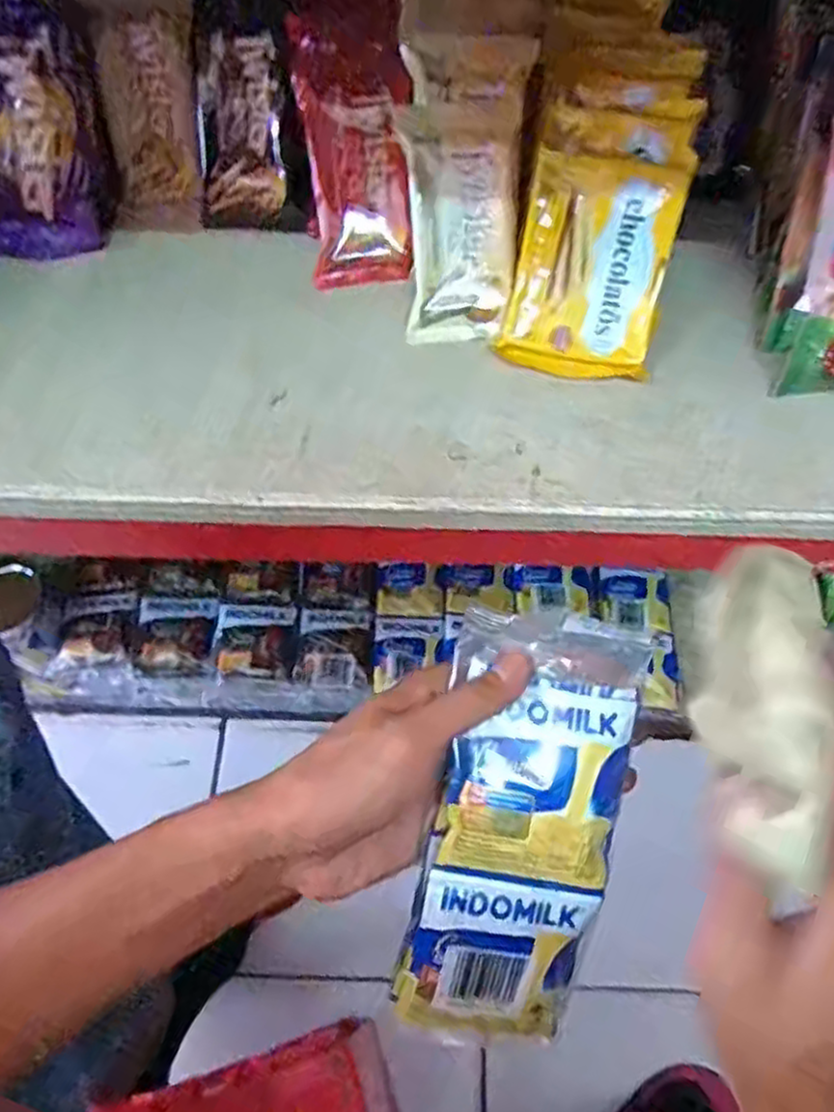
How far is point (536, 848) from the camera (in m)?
0.316
